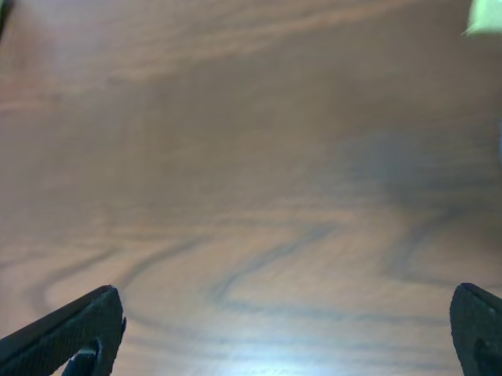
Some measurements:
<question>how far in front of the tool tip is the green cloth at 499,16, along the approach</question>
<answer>8.3 inches or so.</answer>
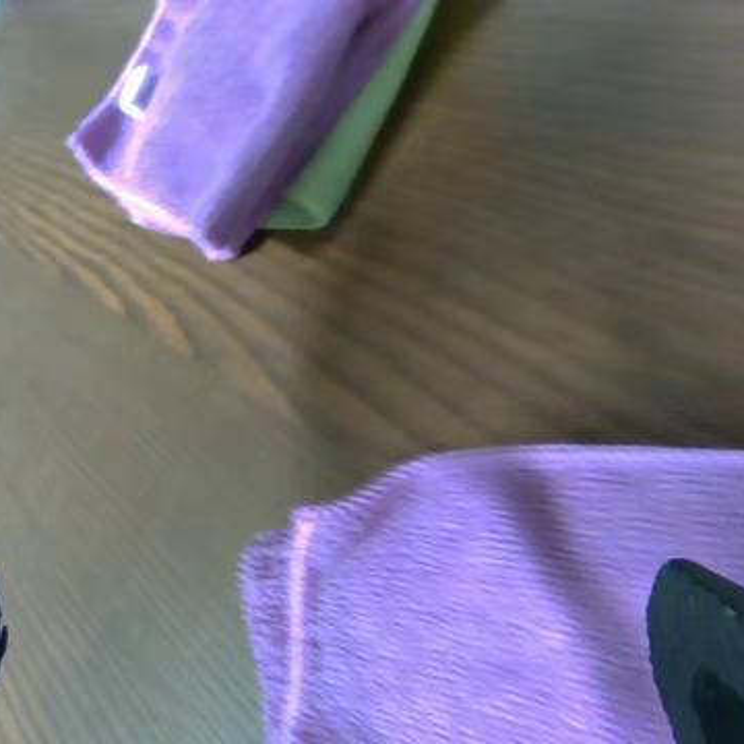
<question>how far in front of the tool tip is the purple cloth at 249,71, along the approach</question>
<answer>8.8 inches or so.</answer>
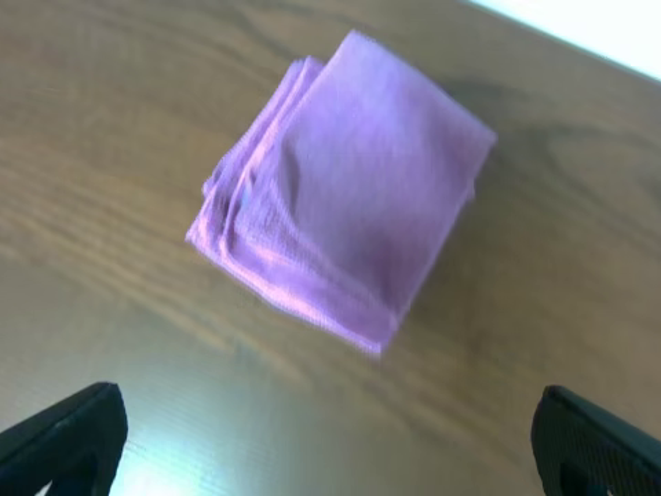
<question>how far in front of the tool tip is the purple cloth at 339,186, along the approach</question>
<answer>7.5 inches or so.</answer>
